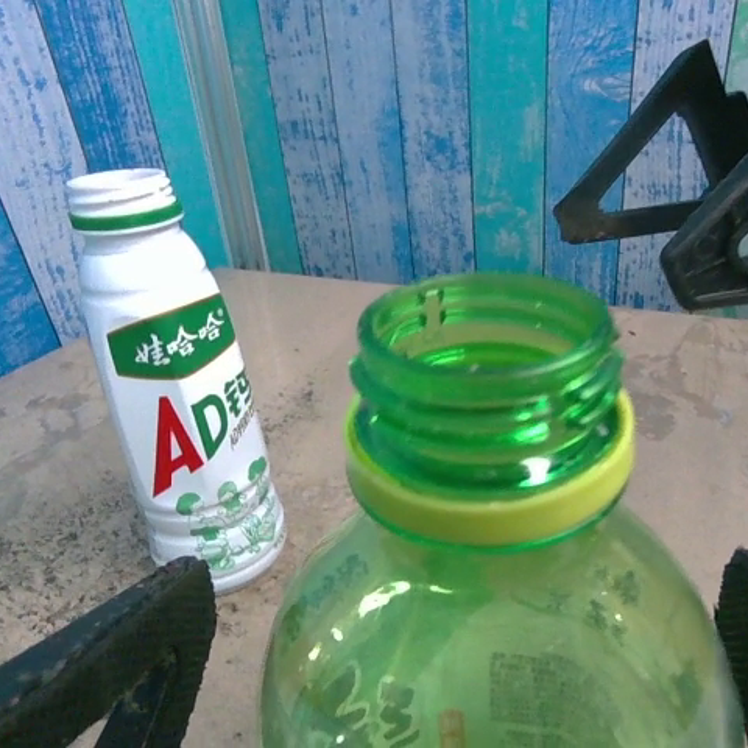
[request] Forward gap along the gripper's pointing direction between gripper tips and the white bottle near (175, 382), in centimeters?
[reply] Roughly 14.8 cm ahead of the tips.
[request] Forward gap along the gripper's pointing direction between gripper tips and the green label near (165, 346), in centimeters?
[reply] Roughly 14.9 cm ahead of the tips.
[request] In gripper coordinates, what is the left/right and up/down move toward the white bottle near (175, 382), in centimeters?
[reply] It's 11.8 cm left and 4.2 cm down.
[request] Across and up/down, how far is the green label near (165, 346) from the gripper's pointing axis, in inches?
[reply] It's 4.7 in left and 1.0 in down.
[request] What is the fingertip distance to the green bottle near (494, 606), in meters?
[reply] Approximately 0.015 m.
